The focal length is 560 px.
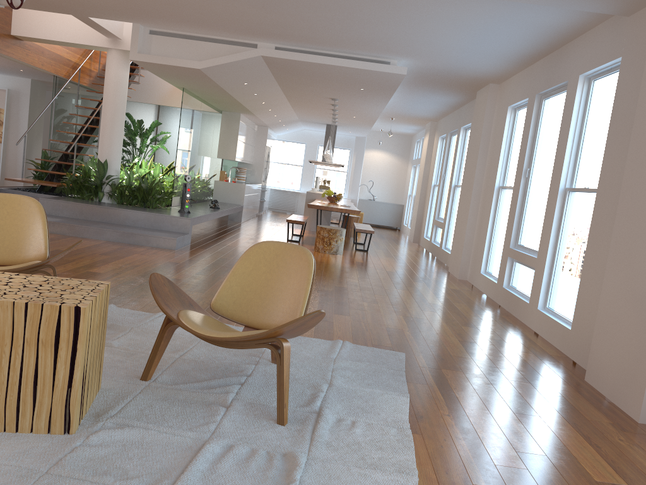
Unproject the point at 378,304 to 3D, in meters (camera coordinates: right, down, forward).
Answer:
(0.54, 0.60, 5.46)

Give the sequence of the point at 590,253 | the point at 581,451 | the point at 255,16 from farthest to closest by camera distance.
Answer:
the point at 255,16
the point at 590,253
the point at 581,451

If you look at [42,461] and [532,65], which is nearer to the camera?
[42,461]

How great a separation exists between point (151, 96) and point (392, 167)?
23.3ft

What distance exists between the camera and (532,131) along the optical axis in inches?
239

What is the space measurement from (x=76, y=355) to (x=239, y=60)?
5445 millimetres

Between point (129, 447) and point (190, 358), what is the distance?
105cm

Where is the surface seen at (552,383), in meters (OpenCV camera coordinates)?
(1.51, 0.93, 3.68)

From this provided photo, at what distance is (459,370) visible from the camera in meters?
3.70

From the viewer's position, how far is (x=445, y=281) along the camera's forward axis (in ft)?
24.5

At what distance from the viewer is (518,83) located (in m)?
6.72

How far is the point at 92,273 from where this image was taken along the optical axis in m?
5.12

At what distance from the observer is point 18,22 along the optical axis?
7.99 m

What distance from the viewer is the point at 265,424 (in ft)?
8.23

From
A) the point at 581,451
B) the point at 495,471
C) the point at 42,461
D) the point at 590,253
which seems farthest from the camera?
the point at 590,253

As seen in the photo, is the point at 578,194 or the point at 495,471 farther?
the point at 578,194

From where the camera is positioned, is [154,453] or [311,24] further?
[311,24]

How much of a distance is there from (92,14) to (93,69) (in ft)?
14.3

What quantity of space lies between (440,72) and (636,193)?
4293 millimetres

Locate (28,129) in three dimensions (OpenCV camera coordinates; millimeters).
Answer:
(-4548, -1740, 8645)

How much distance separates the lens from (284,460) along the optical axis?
87.2 inches

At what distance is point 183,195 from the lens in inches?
325

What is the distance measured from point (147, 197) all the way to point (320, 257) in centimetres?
268
